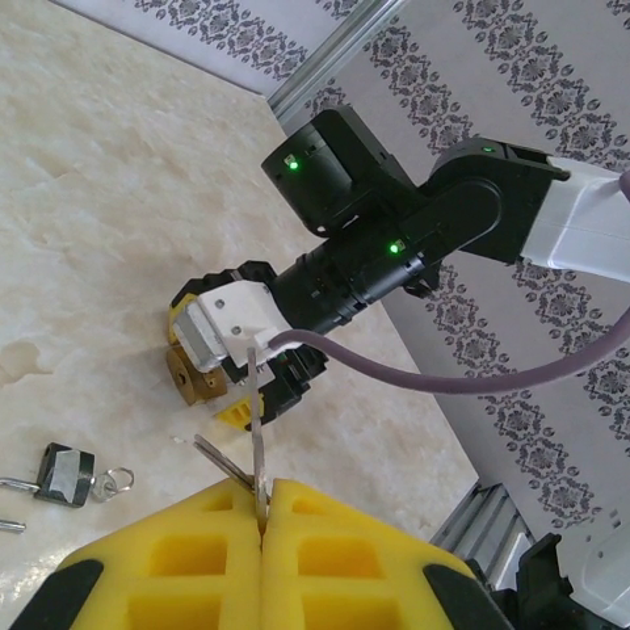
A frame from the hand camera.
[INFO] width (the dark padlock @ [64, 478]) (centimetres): 3
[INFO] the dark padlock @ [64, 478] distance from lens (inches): 12
